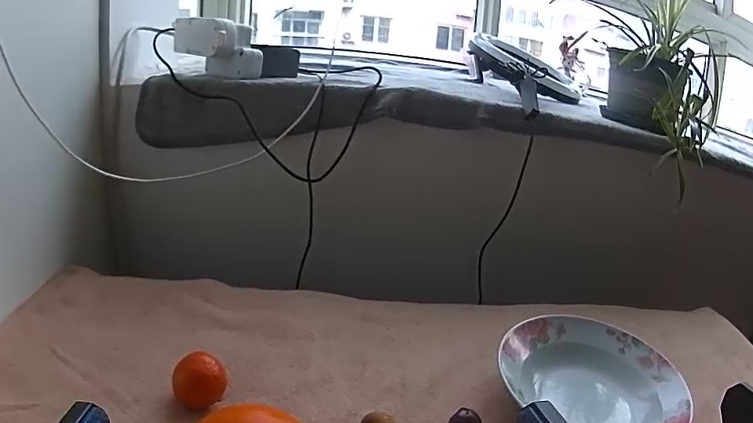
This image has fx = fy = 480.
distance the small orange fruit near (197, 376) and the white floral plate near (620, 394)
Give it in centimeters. 35.0 cm
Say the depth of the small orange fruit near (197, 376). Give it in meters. 0.324 m
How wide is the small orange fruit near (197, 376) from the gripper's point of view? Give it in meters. 0.039 m
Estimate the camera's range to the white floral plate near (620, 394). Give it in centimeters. 34.7 cm
